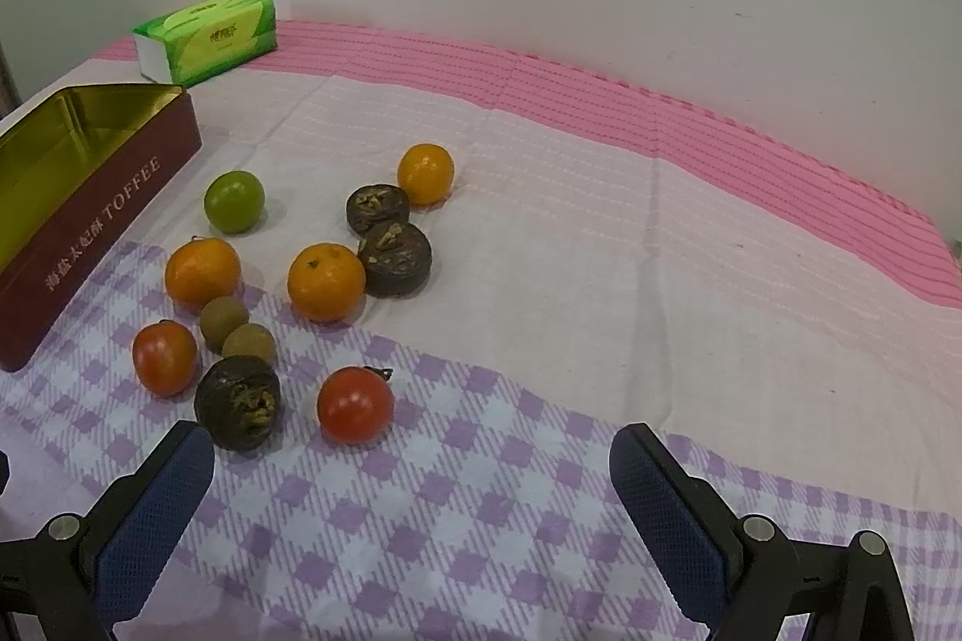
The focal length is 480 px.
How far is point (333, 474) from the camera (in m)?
0.185
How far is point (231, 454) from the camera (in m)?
0.189
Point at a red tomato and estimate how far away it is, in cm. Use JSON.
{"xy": [354, 399], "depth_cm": 18.3}
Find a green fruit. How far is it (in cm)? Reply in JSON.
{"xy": [234, 200], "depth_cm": 25.9}
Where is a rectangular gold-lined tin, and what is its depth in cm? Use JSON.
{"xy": [19, 228], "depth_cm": 27.7}
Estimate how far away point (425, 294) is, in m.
0.252
